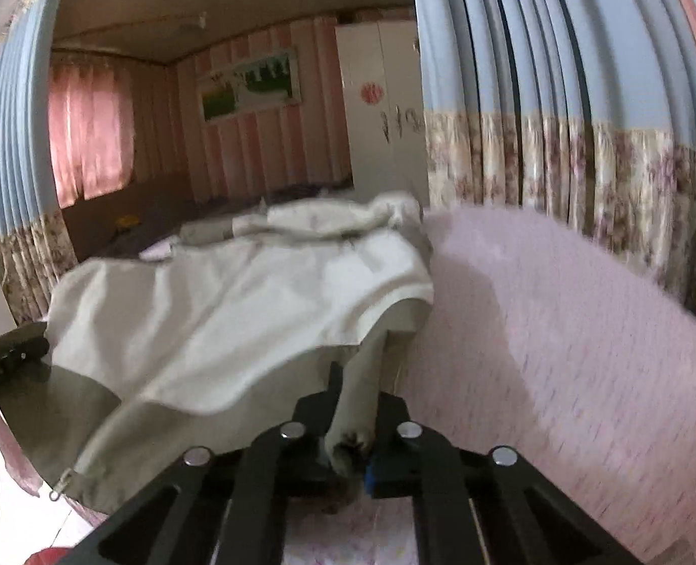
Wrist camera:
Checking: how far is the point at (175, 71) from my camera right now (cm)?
~293.4 cm.

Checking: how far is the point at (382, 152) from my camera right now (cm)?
~269.9 cm.

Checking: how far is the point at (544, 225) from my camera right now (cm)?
~51.3 cm.

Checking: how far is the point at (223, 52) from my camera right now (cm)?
~284.1 cm.

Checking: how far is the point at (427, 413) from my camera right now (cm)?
~17.4 cm.

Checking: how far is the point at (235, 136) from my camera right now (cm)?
~331.5 cm.

